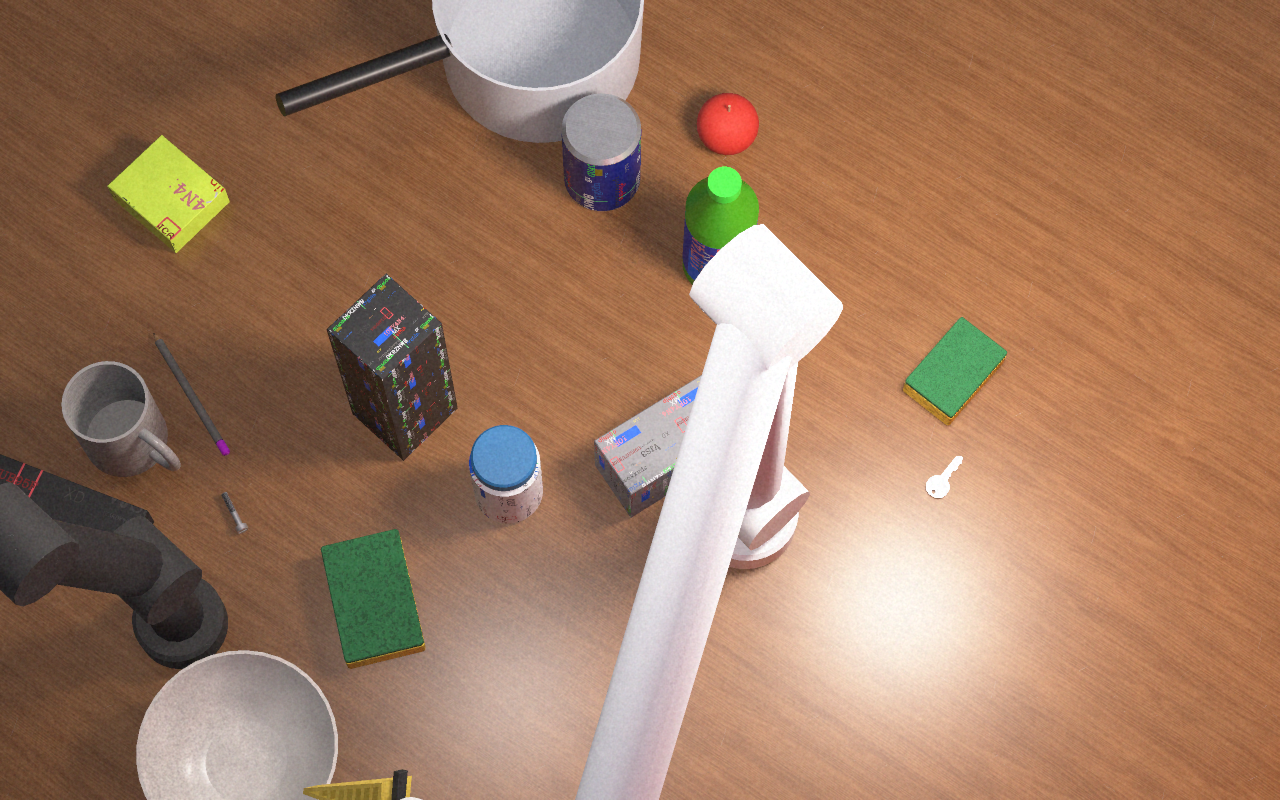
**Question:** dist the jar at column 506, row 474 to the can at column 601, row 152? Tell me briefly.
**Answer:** Somewhere around 32 cm.

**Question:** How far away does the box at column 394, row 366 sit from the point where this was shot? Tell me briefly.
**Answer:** The depth is 205 cm.

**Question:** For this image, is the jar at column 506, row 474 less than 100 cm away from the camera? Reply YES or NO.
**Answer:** NO.

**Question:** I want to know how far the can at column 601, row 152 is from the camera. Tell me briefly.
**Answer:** The camera is 224 cm from the can at column 601, row 152.

